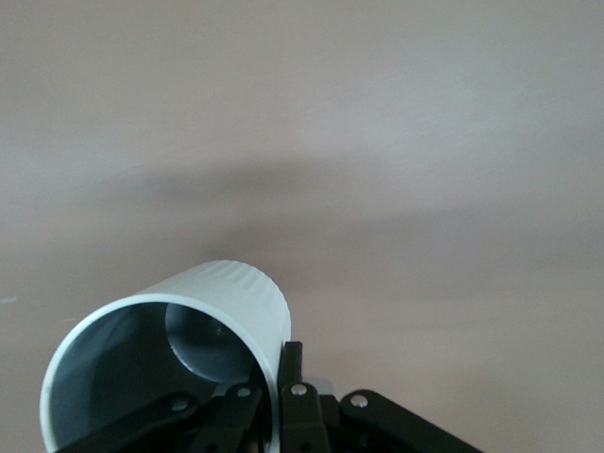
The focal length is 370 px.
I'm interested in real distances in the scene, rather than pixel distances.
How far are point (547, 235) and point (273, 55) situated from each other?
0.951 feet

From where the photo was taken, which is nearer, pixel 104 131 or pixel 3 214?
pixel 104 131

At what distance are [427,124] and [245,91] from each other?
16.1 centimetres

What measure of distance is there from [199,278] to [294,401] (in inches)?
3.57

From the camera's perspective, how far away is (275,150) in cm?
33.1

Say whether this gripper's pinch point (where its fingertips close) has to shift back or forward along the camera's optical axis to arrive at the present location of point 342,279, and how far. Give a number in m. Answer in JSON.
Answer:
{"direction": "forward", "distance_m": 0.185}

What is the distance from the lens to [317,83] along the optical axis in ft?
1.04

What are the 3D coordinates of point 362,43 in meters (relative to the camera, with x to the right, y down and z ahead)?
(0.049, -0.155, 0.306)

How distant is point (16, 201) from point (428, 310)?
423mm

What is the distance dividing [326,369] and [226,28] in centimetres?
33.3

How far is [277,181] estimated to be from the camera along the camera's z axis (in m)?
0.34

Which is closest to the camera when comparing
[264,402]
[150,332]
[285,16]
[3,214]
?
[264,402]

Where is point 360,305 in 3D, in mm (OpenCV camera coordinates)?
(54, 74, 352)

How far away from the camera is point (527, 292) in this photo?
1.096ft

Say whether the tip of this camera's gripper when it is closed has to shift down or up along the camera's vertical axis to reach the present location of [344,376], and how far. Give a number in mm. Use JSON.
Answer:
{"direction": "down", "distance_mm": 90}

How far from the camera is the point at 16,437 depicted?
422mm

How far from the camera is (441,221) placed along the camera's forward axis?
32.9 centimetres

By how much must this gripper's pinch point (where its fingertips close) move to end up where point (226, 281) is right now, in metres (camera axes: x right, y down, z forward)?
(-0.027, -0.034, 0.015)

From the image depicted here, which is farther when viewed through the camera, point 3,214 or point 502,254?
point 3,214

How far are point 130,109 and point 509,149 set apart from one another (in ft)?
1.12

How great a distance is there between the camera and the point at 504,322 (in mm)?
341

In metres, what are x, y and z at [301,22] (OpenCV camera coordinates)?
(-0.002, -0.174, 0.307)

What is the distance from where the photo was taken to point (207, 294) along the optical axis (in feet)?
0.48

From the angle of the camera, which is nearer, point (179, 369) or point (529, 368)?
point (179, 369)

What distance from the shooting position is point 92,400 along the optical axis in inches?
6.10

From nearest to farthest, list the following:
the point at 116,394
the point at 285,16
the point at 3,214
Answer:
the point at 116,394 < the point at 285,16 < the point at 3,214

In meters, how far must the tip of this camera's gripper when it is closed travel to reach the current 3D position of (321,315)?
0.20
